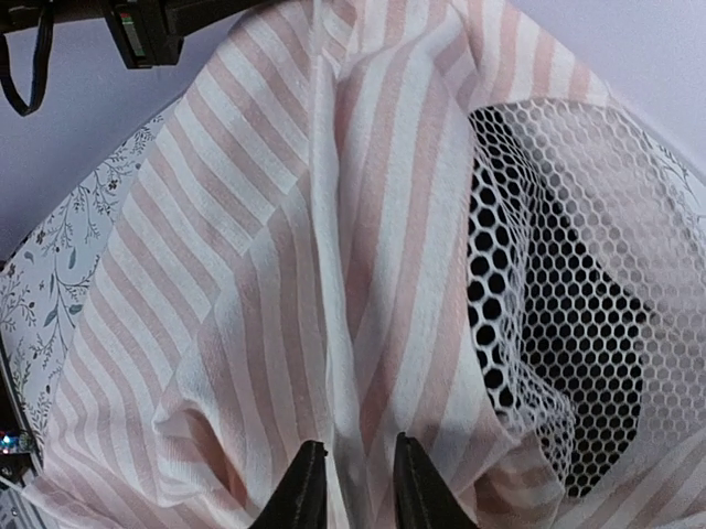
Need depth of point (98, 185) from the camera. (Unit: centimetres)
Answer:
36.3 cm.
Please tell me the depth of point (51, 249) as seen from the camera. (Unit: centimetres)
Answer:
33.6 cm.
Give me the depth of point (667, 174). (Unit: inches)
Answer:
11.7 in.
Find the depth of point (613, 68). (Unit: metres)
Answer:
0.328 m.
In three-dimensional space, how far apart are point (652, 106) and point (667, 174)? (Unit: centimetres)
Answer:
9.2 cm.
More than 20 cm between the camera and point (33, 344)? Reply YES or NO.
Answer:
YES.
